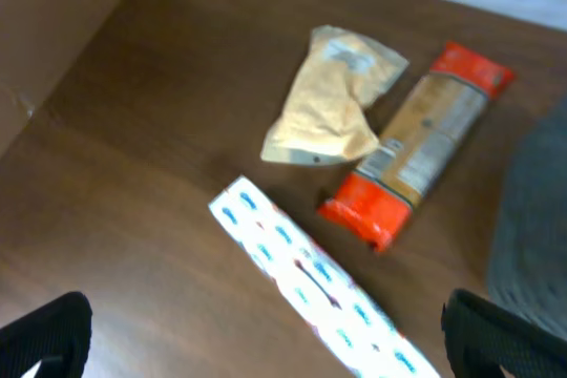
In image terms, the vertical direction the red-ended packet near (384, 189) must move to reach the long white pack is down.
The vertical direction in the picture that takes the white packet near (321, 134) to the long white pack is down.
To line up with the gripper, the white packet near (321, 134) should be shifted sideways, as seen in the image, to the left.
